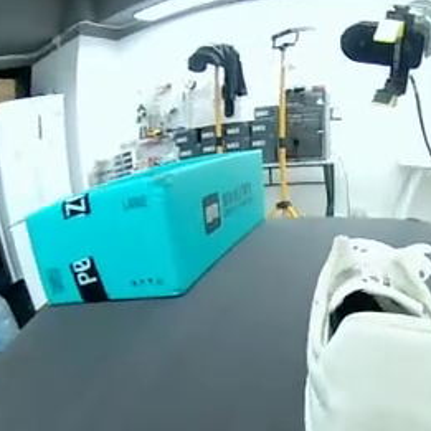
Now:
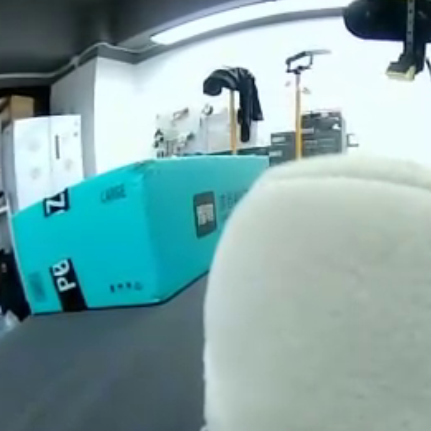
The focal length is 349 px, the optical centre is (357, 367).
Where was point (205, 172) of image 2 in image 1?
[211, 175]
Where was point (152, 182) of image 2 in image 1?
[171, 193]
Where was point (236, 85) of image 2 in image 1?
[221, 61]
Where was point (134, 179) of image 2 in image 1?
[155, 191]
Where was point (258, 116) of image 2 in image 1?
[242, 91]
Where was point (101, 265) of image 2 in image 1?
[123, 263]
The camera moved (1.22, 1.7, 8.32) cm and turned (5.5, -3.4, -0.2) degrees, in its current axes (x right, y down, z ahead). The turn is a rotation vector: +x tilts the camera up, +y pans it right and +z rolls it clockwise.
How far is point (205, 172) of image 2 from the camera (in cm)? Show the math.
Match in image 1: (211, 175)
Lens distortion: too large to triangulate
Depth by eye ≈ 37.1 cm
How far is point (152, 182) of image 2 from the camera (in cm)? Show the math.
Match in image 1: (171, 193)
Lens distortion: too large to triangulate
Depth by eye ≈ 27.0 cm
